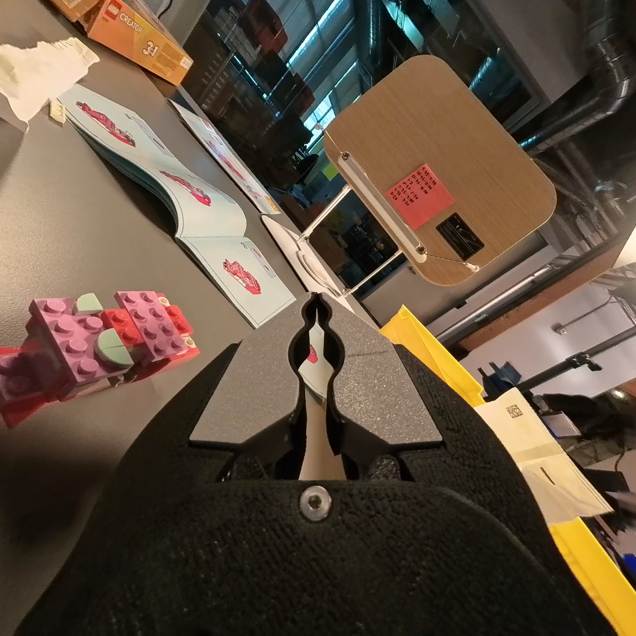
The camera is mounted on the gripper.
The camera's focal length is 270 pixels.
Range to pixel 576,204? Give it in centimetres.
313.7 cm.
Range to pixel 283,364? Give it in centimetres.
8.8 cm.
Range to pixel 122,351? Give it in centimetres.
9.4 cm.
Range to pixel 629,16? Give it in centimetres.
176.1 cm.
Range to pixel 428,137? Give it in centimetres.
42.7 cm.
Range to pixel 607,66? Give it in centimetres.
183.4 cm.
